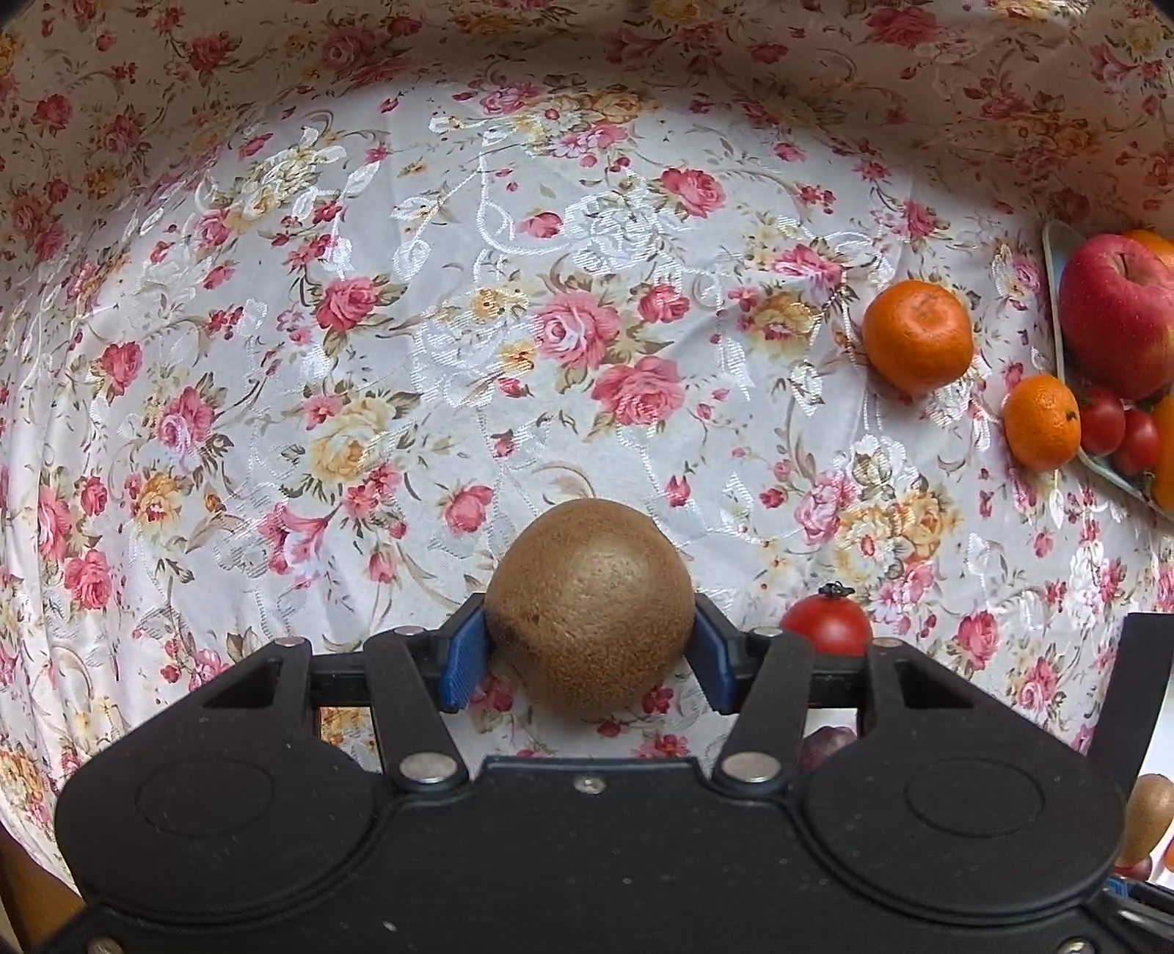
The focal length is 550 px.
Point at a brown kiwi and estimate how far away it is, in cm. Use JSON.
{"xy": [588, 601], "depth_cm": 12.2}
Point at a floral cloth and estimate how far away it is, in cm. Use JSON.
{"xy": [352, 289], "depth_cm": 17.4}
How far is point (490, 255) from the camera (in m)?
0.179
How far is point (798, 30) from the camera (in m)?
0.164
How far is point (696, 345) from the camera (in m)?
0.178
